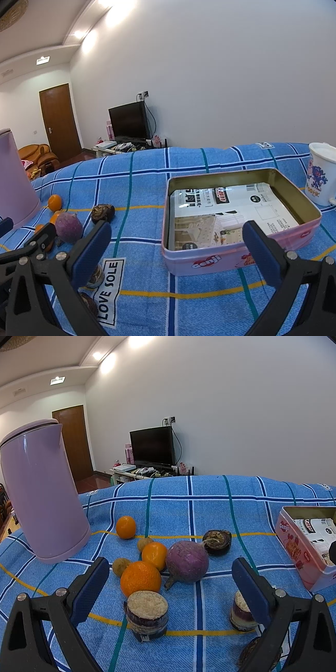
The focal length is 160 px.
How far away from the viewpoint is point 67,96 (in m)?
3.447

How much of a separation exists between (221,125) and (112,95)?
180.9 centimetres

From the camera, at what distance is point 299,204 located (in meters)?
0.170

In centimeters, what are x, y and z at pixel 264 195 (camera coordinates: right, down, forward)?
(17.6, 4.7, 24.7)

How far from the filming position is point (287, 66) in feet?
2.221

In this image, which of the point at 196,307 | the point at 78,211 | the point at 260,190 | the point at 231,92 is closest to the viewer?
the point at 196,307

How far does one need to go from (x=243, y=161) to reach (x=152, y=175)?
0.186 metres

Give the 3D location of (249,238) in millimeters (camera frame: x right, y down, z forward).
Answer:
(54, 46, 87)

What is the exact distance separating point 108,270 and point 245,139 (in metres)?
1.278

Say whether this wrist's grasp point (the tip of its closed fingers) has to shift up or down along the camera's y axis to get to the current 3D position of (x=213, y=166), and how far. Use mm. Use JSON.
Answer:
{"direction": "up", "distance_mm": 47}

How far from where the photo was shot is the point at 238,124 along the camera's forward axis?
1154 millimetres

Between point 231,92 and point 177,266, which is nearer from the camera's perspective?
point 177,266

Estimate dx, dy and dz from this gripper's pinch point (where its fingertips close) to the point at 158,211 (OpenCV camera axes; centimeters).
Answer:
(-2.3, 3.0, 13.4)

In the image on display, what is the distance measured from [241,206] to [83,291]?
26.3 centimetres

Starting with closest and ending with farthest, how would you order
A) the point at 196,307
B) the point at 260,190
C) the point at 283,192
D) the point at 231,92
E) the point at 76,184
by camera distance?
the point at 196,307
the point at 283,192
the point at 260,190
the point at 76,184
the point at 231,92

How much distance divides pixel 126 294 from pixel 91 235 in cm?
10.8

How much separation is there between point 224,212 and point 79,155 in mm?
4467

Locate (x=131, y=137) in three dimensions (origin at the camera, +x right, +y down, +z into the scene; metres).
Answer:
(-0.472, -0.390, 1.985)

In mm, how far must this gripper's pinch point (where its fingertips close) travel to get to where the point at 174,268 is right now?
62

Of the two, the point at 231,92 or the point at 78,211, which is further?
the point at 231,92

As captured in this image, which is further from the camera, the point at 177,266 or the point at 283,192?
the point at 283,192

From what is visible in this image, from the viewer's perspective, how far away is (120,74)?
190.0 cm

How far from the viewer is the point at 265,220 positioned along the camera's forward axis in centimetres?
19.4

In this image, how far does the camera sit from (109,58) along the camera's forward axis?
6.298 feet

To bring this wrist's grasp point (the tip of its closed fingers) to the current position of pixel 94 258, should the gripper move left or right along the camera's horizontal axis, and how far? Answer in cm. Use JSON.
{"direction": "left", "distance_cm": 5.0}

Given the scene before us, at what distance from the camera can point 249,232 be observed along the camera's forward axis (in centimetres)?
8.8

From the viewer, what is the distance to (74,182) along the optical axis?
332mm
